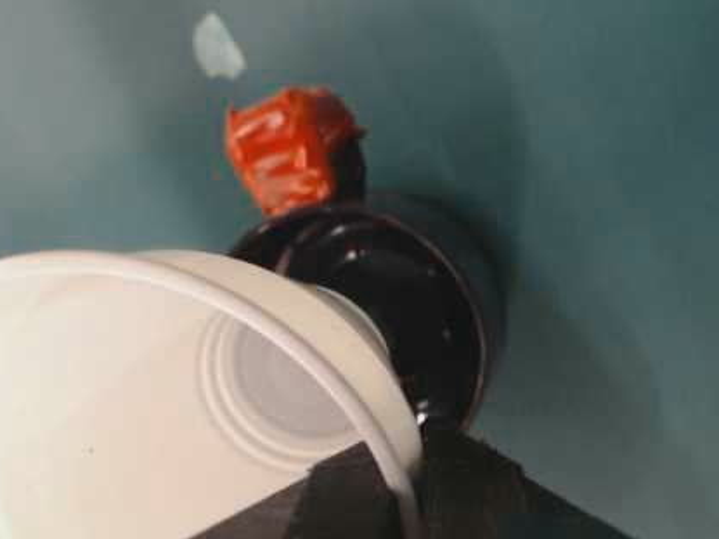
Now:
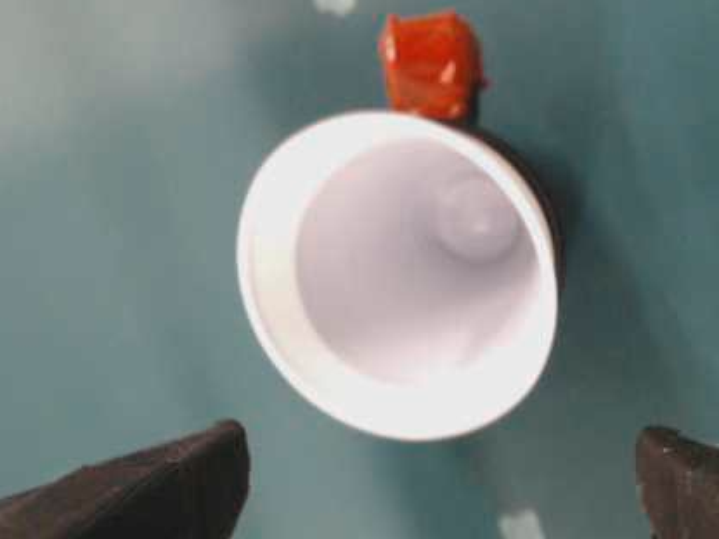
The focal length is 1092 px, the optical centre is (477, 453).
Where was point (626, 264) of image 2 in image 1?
[559, 296]
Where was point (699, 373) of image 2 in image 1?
[655, 402]
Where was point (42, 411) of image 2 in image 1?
hidden
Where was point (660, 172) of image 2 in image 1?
[582, 192]
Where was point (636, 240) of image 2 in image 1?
[567, 269]
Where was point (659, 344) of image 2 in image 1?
[607, 376]
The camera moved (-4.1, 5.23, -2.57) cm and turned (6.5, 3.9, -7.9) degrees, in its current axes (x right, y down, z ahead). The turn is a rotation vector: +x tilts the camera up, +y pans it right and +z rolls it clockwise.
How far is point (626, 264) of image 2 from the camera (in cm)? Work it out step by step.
Match in image 1: (559, 296)
Lens distortion: small
Without the rotation = (559, 296) rotated by (-6.5, -3.9, 7.9) degrees = (496, 428)
Shift in y = 428 - 264 = 164 px
Pixels from centre = 428 - 453 = -25 px
Depth = (focal length * move down - pixels from centre * move ahead) / shift = (1092 * 5.23 - (-25) * (-2.57)) / 164 = (5711.16 - 64.25) / 164 = 5646.91 / 164 = 34.4 cm
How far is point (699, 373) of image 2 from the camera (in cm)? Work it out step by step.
Match in image 1: (655, 402)
Lens distortion: small
Without the rotation = (655, 402) rotated by (-6.5, -3.9, 7.9) degrees = (577, 545)
Shift in y = 545 - 373 = 172 px
Pixels from centre = 545 - 453 = 92 px
Depth = (focal length * move down - pixels from centre * move ahead) / shift = (1092 * 5.23 - 92 * (-2.57)) / 172 = (5711.16 - (-236.44)) / 172 = 5947.6 / 172 = 34.6 cm
